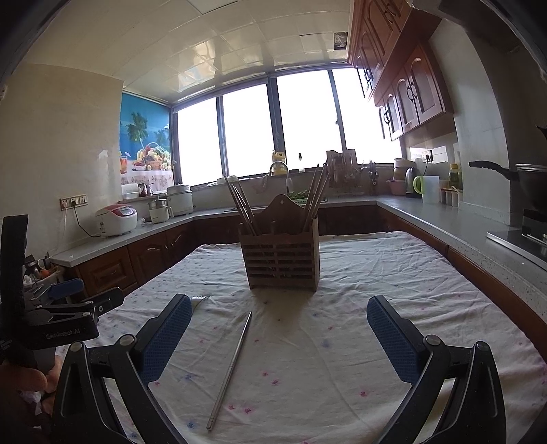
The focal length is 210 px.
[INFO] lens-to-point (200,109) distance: 216 centimeters.
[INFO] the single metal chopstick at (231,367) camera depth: 22 centimeters.
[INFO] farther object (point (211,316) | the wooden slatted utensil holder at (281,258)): The wooden slatted utensil holder at (281,258).
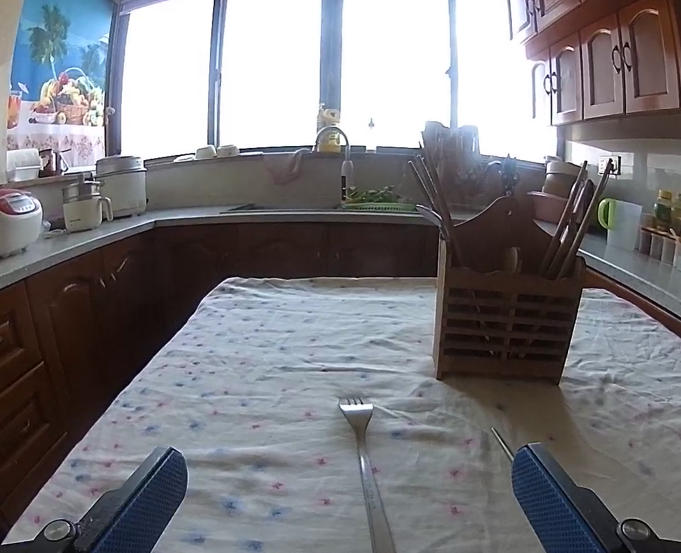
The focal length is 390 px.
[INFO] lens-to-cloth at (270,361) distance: 41 centimeters.
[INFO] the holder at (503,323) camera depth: 36 centimeters.
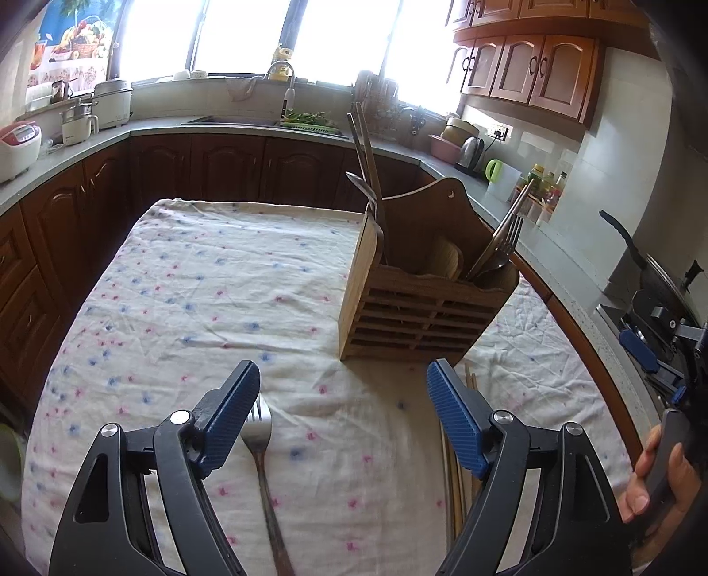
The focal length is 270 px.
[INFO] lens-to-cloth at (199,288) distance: 29 centimeters.
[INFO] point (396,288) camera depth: 21 centimeters.
